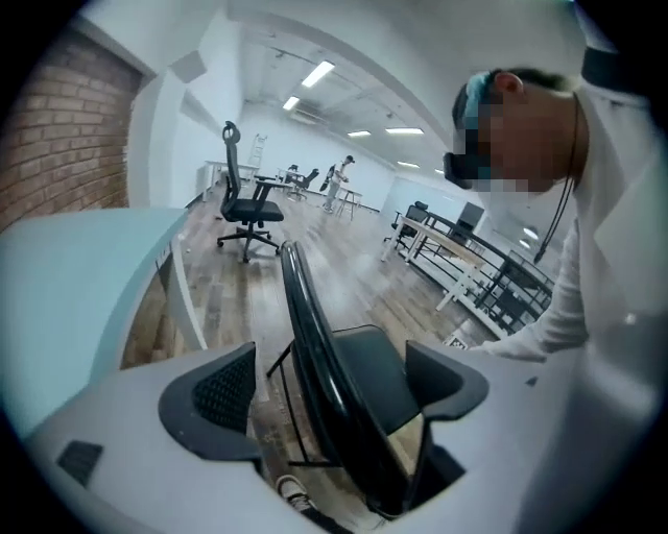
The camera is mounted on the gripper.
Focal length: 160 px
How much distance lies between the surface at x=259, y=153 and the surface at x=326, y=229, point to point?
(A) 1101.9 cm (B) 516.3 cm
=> B
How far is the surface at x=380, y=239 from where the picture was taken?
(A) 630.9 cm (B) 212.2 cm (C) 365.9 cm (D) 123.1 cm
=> C
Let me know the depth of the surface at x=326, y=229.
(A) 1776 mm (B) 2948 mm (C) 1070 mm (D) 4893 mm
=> B
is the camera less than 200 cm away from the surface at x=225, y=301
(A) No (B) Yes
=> B
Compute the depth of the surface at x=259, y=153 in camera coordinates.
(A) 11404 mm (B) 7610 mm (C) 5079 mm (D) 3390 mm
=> C
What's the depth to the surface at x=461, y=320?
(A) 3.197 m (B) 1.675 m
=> B
